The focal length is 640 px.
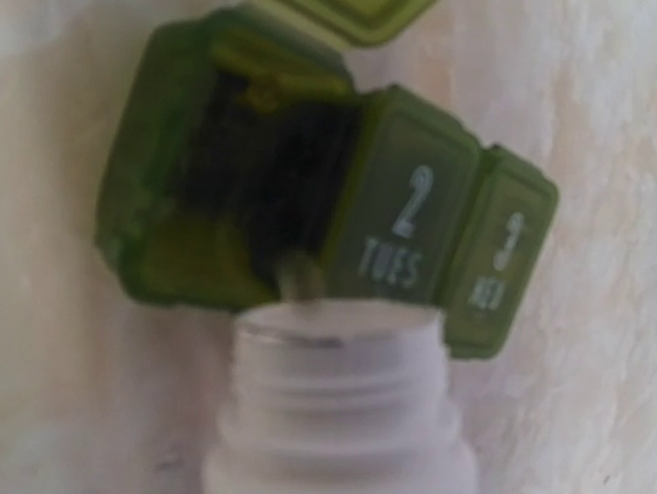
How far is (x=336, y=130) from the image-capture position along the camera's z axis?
0.312ft

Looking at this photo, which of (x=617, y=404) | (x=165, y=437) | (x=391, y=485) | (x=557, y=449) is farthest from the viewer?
(x=617, y=404)

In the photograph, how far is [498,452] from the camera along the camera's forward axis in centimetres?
19.6

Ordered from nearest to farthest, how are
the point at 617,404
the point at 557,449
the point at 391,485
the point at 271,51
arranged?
the point at 391,485
the point at 271,51
the point at 557,449
the point at 617,404

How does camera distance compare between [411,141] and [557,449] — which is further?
[557,449]

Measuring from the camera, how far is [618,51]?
18.1 cm

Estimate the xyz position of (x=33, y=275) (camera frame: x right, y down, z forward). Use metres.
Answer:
(-0.045, 0.004, 0.091)

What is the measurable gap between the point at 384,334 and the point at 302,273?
0.031 m

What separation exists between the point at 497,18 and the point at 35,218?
0.110m

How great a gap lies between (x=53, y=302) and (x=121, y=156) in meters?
0.026

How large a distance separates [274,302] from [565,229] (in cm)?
11.9

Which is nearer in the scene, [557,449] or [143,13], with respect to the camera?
[143,13]

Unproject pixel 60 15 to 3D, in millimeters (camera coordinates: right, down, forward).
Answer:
(-38, -33, 83)

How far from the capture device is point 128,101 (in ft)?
0.298

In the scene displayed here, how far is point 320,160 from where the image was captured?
96 mm

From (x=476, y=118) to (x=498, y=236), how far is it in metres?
0.038

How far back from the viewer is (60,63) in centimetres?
8.5

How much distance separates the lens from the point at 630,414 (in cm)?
26.9

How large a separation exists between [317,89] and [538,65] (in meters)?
0.089

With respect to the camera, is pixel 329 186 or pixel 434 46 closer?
pixel 329 186

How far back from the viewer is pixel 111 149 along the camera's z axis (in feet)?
0.303

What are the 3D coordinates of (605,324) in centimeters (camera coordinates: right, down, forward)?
(10.2, 2.8, 22.3)

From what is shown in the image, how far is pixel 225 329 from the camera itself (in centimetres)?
11.6
